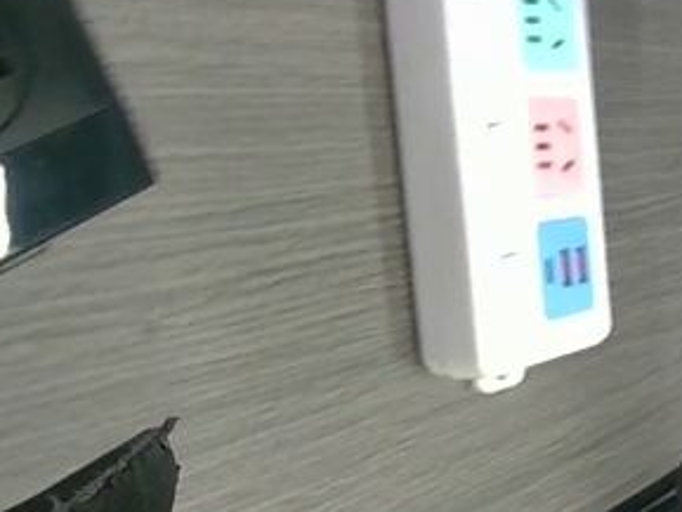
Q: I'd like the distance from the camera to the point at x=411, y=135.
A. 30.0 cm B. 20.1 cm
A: A
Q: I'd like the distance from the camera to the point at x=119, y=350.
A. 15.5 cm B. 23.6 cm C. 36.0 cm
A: B
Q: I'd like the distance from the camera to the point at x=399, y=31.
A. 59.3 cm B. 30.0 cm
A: B
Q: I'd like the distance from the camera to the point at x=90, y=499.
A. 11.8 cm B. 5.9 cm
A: A
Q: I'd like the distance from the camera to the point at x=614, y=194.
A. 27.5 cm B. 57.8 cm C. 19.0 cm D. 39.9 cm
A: D
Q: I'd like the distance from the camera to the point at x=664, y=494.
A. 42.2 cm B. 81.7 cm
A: A
